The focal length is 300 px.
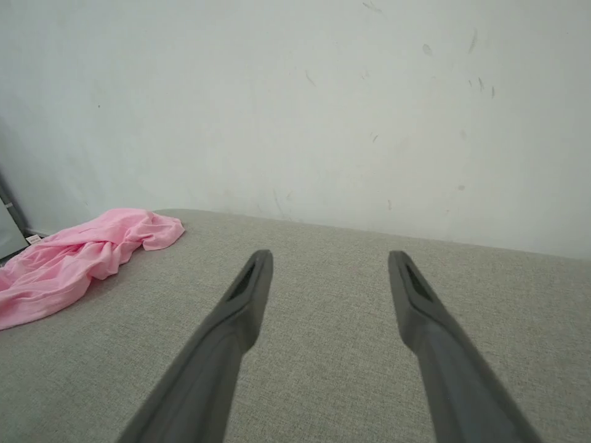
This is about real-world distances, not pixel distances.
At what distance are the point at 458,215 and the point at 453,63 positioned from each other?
249 millimetres

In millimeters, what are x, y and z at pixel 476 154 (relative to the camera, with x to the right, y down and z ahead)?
(289, -107, 454)

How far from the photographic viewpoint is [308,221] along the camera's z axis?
693 millimetres

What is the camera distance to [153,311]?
35.0 cm

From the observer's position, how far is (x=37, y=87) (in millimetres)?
965

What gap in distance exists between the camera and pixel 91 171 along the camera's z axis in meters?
1.044

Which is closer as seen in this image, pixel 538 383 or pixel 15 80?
pixel 538 383

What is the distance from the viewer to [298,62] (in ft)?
1.748

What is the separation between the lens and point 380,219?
59.7cm

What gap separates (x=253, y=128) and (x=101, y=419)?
1.747 ft

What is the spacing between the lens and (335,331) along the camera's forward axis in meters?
0.283

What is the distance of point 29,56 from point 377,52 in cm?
101.8

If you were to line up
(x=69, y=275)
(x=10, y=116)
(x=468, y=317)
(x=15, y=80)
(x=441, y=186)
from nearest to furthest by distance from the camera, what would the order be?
1. (x=468, y=317)
2. (x=69, y=275)
3. (x=441, y=186)
4. (x=15, y=80)
5. (x=10, y=116)

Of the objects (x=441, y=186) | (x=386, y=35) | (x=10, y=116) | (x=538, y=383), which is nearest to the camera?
(x=538, y=383)

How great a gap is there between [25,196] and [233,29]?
1.382 metres

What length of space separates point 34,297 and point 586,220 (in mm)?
757

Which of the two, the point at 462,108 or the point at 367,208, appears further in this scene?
the point at 367,208

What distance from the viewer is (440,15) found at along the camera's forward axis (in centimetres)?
39.7

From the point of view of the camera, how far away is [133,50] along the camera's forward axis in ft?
2.333

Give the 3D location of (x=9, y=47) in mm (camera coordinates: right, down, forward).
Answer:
(-845, -516, 940)

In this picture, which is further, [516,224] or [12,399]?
[516,224]

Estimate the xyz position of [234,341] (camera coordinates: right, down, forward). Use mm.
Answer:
(-15, 31, 81)

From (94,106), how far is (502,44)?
3.167 feet
